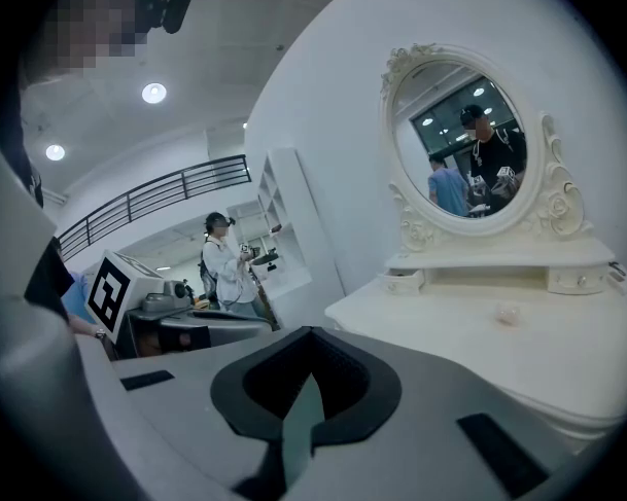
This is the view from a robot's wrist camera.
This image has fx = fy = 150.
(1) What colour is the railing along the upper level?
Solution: Black.
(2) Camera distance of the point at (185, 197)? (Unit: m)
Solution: 2.80 metres
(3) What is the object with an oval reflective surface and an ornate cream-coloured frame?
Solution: It is a mirror mounted on a dressing table.
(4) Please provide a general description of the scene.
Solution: The photograph shows a bright, white-walled indoor space viewed through a wide-angle lens, with part of a grey and black device in the foreground. A cream-coloured dressing table with a mirror stands on the right, while a person in light clothing stands in the background near white shelving. A railing runs along an upper level, and round ceiling lights are visible above.
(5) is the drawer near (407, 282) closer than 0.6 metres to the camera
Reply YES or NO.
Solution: YES
